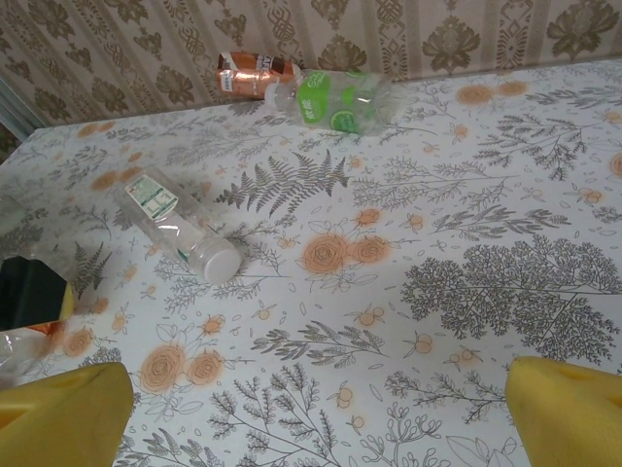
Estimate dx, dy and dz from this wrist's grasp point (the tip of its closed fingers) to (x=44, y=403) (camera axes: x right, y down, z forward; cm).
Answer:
(-5.1, -0.4, -2.4)

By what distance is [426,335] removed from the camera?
28.2 cm

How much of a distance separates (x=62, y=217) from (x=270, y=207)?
1.001 ft

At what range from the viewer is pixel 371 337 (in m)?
0.292

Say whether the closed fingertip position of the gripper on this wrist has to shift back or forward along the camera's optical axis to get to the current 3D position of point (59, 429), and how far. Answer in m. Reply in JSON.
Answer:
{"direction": "back", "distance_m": 0.024}

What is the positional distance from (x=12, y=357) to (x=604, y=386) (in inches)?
18.76

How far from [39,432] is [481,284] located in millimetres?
291

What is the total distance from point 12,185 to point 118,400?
2.225ft

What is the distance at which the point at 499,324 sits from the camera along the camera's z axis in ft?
0.896

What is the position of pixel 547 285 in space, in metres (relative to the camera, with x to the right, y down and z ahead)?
(0.175, 0.039, 0.281)

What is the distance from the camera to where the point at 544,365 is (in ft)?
0.271

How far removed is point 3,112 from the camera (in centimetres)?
70.3

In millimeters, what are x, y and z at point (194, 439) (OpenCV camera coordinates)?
(-88, 152, 278)

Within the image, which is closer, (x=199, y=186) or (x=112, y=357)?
(x=112, y=357)

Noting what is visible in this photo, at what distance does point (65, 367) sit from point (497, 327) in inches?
14.79

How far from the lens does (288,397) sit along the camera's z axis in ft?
0.917

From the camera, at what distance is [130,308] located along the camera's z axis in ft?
1.221

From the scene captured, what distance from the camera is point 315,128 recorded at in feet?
1.567

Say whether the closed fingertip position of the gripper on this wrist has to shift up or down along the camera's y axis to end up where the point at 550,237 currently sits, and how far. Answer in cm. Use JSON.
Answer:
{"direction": "up", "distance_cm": 3.2}

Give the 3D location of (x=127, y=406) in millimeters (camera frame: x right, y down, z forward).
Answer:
(-46, 43, 93)

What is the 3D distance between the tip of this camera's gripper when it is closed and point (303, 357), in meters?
0.212

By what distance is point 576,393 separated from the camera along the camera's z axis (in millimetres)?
70

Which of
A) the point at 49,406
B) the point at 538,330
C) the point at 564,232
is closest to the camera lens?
the point at 49,406

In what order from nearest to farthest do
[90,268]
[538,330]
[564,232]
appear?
[538,330]
[564,232]
[90,268]

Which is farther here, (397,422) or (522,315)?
(522,315)

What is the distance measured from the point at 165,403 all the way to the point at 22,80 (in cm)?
68.5

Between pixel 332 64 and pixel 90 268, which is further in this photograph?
pixel 332 64
